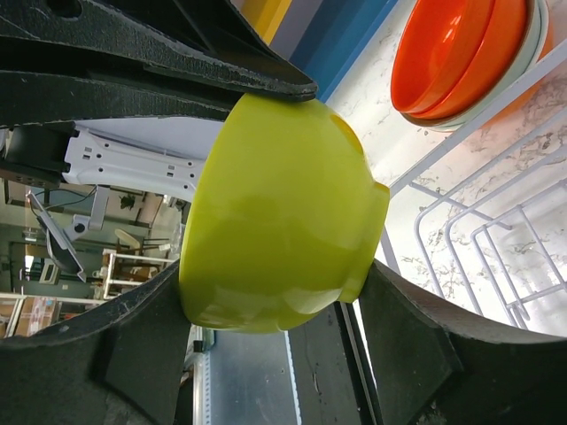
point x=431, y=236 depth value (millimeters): 343
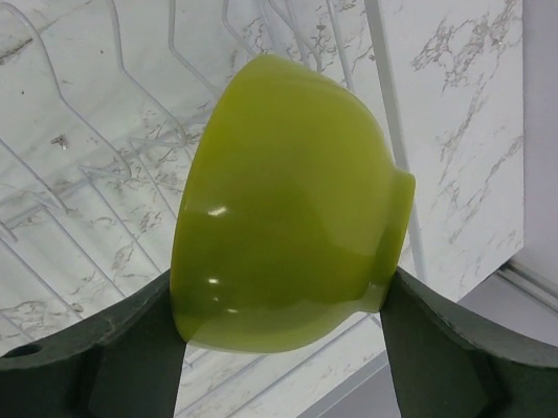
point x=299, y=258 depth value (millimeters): 110
